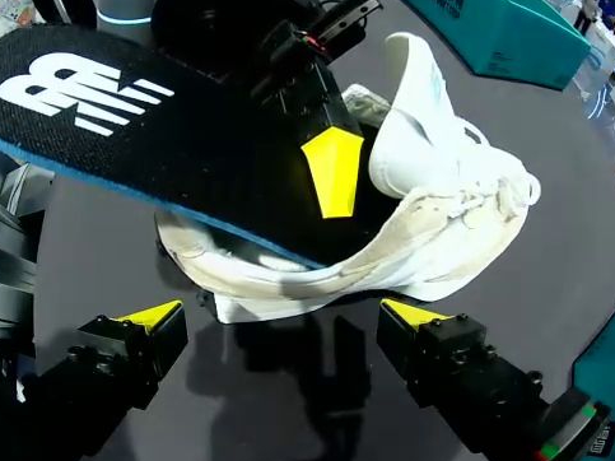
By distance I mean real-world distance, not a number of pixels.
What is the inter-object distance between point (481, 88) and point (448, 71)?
55 millimetres

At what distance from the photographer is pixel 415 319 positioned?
9.0 centimetres

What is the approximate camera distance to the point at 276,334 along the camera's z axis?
192 millimetres

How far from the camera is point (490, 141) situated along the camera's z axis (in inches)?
9.90

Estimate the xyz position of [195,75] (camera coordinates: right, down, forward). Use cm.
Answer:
(-4.4, -6.2, 8.8)

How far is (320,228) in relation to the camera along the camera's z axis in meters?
0.116

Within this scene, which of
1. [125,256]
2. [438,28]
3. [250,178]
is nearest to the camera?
[250,178]

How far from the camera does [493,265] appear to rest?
206 mm

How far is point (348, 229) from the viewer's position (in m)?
0.129

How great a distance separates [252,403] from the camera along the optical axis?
0.568 ft

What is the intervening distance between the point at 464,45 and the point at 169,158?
1.438 ft

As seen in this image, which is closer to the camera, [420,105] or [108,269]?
[420,105]

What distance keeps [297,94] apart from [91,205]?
0.257 meters

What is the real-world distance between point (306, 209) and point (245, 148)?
36 mm

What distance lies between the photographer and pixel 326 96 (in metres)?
0.114

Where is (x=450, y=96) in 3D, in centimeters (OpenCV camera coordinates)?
(18.3, -16.2, 27.4)

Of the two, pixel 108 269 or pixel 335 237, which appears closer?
pixel 335 237

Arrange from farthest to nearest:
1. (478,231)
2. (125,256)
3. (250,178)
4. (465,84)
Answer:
1. (465,84)
2. (125,256)
3. (478,231)
4. (250,178)

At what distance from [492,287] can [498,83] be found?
0.312m

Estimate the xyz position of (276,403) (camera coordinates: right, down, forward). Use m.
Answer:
(-0.020, 0.132, 0.174)

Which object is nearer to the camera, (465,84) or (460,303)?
(460,303)

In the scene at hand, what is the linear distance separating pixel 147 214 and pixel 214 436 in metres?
0.209

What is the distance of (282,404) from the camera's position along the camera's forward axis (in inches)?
6.83
